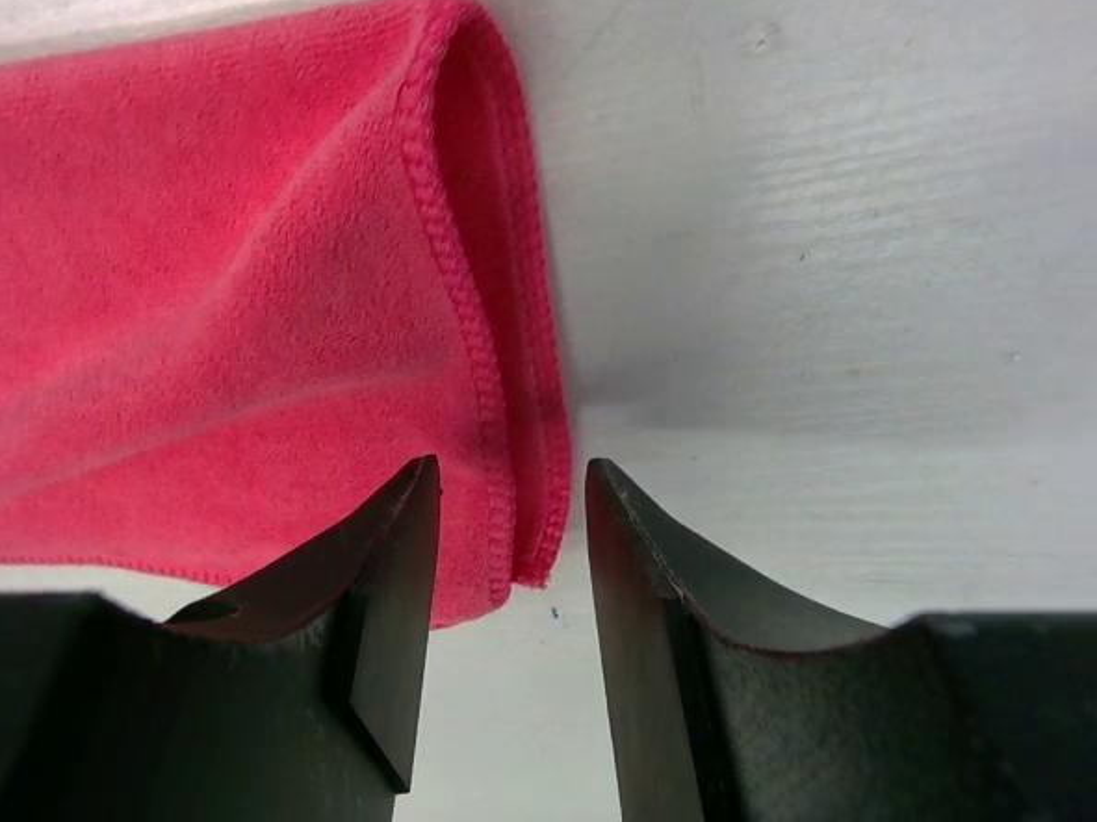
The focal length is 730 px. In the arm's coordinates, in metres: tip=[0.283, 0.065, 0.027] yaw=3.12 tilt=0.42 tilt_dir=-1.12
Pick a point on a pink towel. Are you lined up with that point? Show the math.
Pink towel: at (229, 275)
Spot straight below the gripper: (525, 434)
Offset right in the image ≈ -0.062 m
Offset up in the image ≈ 0.036 m
Image right, in the arm's axes = (cos(yaw), sin(yaw)) = (cos(3.12), sin(3.12)) = (-1.000, 0.022)
Image up, in the arm's axes = (-sin(yaw), cos(yaw)) = (-0.022, -1.000)
Move = offset right × image right + offset up × image up = -0.062 × (-1.000, 0.022) + 0.036 × (-0.022, -1.000) = (0.061, -0.037) m
Target = tip + move = (0.283, 0.065) + (0.061, -0.037) = (0.344, 0.028) m
Distance to move = √(0.061² + (-0.037)²) = 0.071 m
Lined up (within 0.02 m)? 0.071 ≥ 0.02, so no
